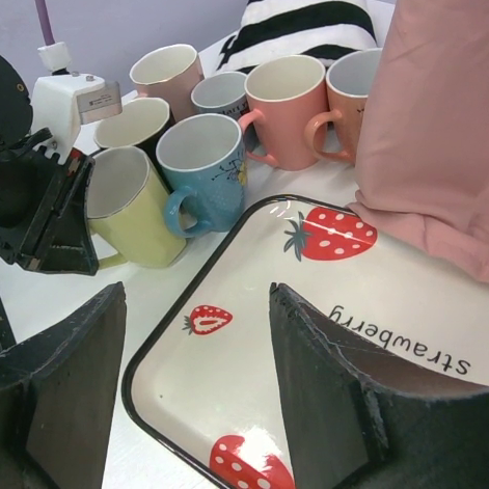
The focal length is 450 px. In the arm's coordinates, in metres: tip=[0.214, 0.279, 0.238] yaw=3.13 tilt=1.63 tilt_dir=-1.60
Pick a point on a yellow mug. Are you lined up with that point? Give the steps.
Yellow mug: at (132, 213)
Going straight down, the gripper lands at: (283, 479)
Error right in the picture ≈ -0.093 m
Error up in the picture ≈ 0.193 m
Picture right, in the arm's axes = (cos(yaw), sin(yaw)) = (cos(3.13), sin(3.13)) = (-1.000, 0.012)
Picture up, in the arm's axes = (-sin(yaw), cos(yaw)) = (-0.012, -1.000)
Move = error right × picture right + error up × picture up = -0.093 × (-1.000, 0.012) + 0.193 × (-0.012, -1.000) = (0.091, -0.194) m
Target = tip + move = (0.214, 0.279) + (0.091, -0.194) = (0.305, 0.085) m
Distance to move = √(0.091² + (-0.194)²) = 0.214 m
Lined up (within 0.02 m)? 0.214 ≥ 0.02, so no
